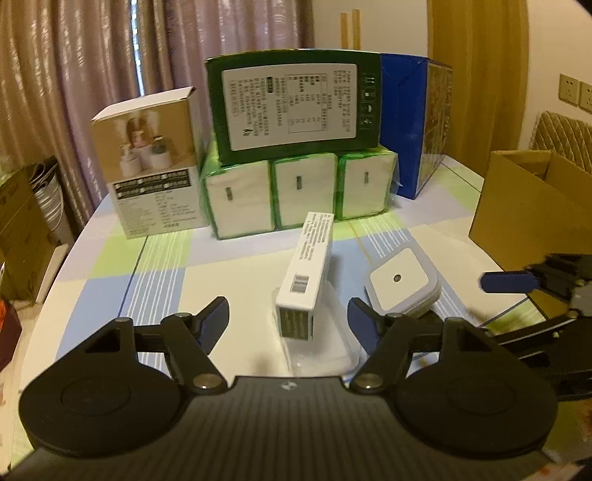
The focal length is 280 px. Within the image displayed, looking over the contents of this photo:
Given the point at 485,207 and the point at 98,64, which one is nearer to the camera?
the point at 485,207

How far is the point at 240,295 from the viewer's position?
276 mm

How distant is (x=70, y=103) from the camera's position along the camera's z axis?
89.2 cm

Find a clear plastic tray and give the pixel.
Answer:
(321, 355)

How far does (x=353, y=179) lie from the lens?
1.127 feet

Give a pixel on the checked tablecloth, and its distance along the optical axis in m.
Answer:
[155, 266], 0.314 m

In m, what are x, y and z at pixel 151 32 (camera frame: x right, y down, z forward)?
(-0.602, -0.891, 0.857)

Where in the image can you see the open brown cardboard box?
(518,218)

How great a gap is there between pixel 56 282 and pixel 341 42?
1.055 m

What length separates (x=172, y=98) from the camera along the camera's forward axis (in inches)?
10.92

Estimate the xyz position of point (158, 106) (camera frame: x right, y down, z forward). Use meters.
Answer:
(-0.151, -0.150, 0.271)

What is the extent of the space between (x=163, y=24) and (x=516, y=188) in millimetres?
1344

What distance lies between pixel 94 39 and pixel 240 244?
4.270ft

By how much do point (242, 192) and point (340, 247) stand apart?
13.6cm

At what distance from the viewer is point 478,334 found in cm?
7.3

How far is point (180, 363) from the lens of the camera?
67 millimetres

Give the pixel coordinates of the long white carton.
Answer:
(306, 276)

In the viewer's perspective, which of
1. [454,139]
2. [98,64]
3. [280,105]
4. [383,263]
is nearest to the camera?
[383,263]

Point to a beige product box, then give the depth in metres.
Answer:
[152,174], 0.316 metres

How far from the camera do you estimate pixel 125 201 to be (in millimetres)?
326

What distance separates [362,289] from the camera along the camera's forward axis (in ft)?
0.908

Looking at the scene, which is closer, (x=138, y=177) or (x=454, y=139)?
(x=138, y=177)
